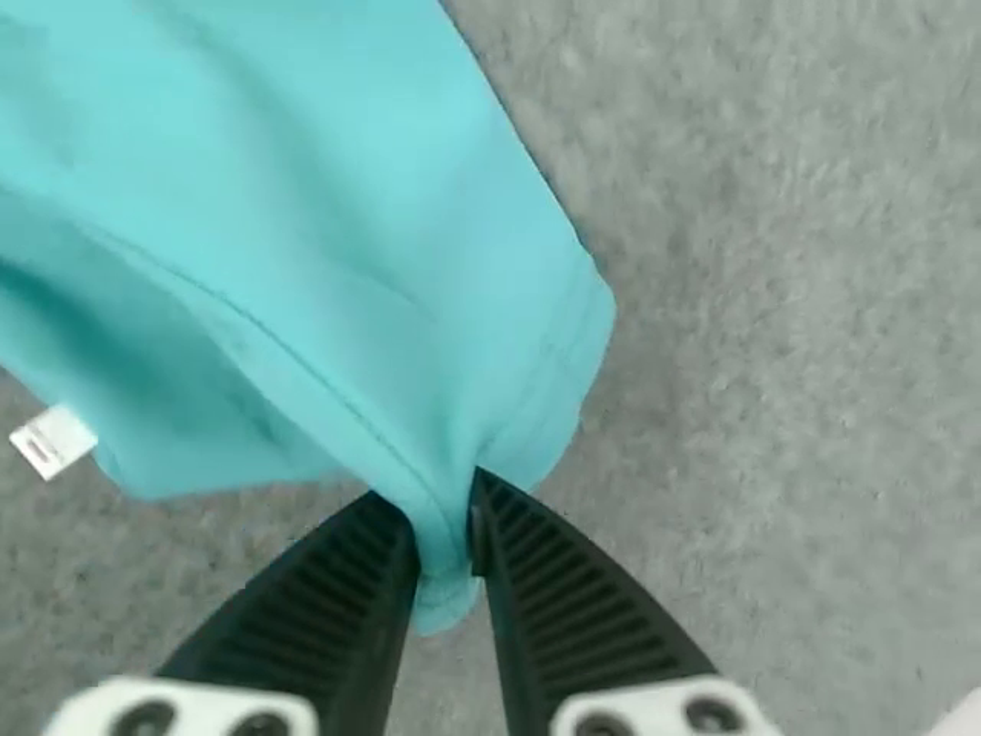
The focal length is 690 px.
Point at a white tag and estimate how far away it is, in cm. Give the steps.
Pixel: (51, 440)
Edges: (35, 416), (71, 464)
Size in the image = √((71 - 35)² + (464 - 416)²) = 60 px
Real size ≈ 1.6 cm
Distance from the camera = focal length × real size / size in the image = 690 × 1.6 / 60 = 18.4 cm
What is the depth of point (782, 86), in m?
0.251
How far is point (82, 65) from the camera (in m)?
0.153
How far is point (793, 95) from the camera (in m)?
0.254
